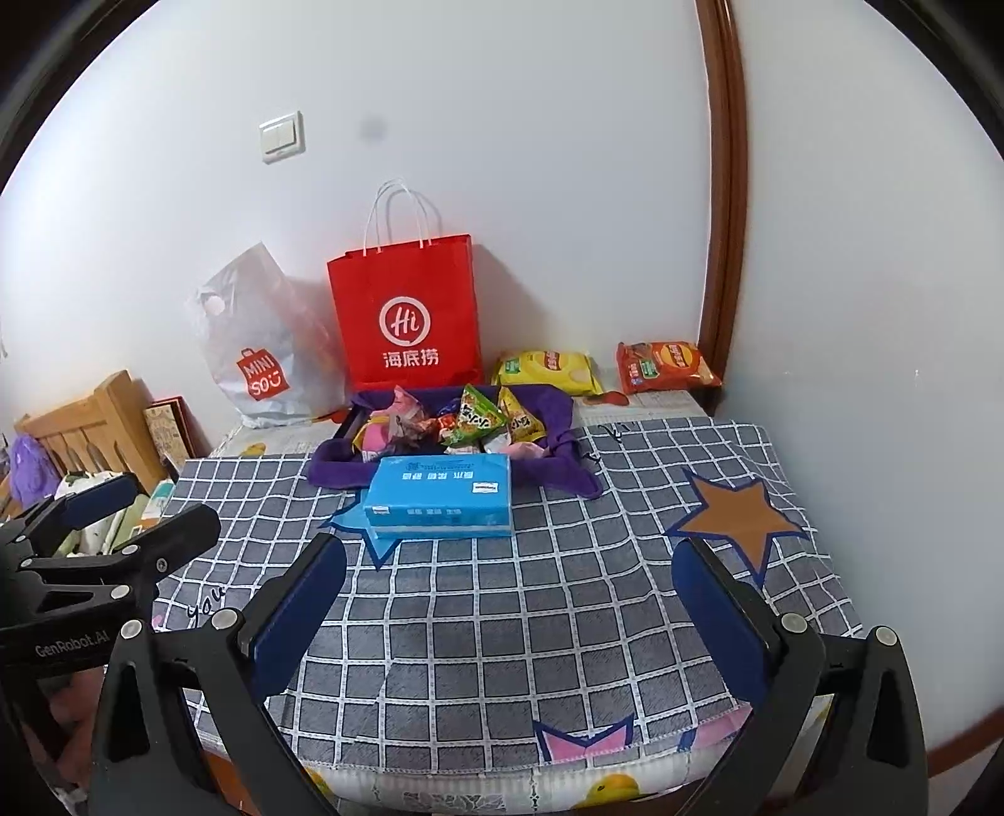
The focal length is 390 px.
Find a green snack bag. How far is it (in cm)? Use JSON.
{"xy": [479, 417], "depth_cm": 49.9}
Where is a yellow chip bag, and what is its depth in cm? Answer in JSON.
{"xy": [566, 370], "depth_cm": 67.7}
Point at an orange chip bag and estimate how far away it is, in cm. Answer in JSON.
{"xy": [650, 366], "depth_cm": 67.8}
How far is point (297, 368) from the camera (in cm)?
57.5
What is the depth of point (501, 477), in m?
0.410
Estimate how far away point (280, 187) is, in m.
0.508
